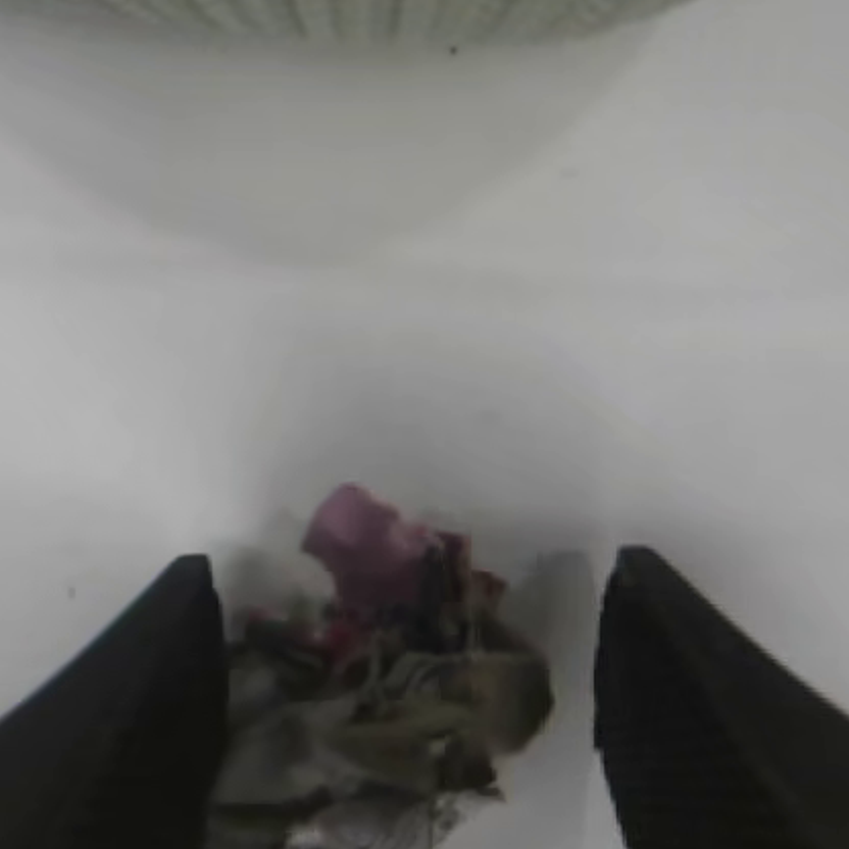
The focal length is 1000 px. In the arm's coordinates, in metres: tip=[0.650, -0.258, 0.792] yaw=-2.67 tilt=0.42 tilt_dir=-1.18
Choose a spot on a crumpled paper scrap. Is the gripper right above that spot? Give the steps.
Crumpled paper scrap: at (370, 705)
Spot straight below the gripper: (406, 578)
Gap right in the picture ≈ -0.005 m
Gap up in the picture ≈ -0.012 m
Picture right, in the arm's axes = (cos(yaw), sin(yaw)) = (cos(-2.67), sin(-2.67)) = (-0.891, -0.454)
Picture up, in the arm's axes = (-sin(yaw), cos(yaw)) = (0.454, -0.891)
Move = gap right × picture right + gap up × picture up = -0.005 × (-0.891, -0.454) + (-0.012) × (0.454, -0.891) = (-0.001, 0.013) m
Goal = tip + move = (0.650, -0.258) + (-0.001, 0.013) = (0.649, -0.245) m
Distance to move = √((-0.001)² + 0.013²) = 0.013 m
Lined up (within 0.02 m)? 0.013 < 0.02, so yes
